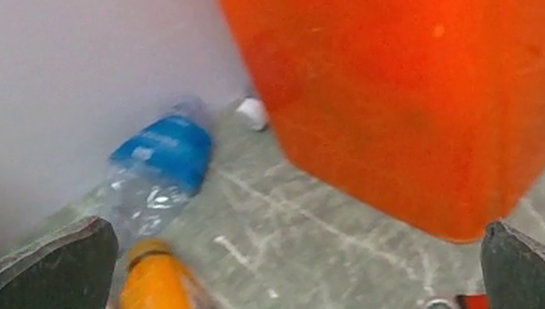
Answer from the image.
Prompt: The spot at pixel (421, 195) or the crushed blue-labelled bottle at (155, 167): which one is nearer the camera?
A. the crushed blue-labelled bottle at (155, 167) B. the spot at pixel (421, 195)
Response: B

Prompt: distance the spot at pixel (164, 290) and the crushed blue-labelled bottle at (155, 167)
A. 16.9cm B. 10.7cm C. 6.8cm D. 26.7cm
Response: A

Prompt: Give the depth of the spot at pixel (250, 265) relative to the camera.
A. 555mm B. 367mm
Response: A

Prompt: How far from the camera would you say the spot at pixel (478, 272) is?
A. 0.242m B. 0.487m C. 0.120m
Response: B

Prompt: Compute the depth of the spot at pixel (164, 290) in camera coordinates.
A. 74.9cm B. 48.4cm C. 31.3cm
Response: B

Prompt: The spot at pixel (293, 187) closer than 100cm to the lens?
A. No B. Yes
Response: B

